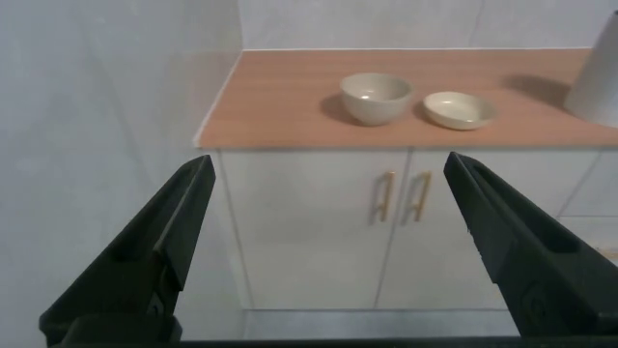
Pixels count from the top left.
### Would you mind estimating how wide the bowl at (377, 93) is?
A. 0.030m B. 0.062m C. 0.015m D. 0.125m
D

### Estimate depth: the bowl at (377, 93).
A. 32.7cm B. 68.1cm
B

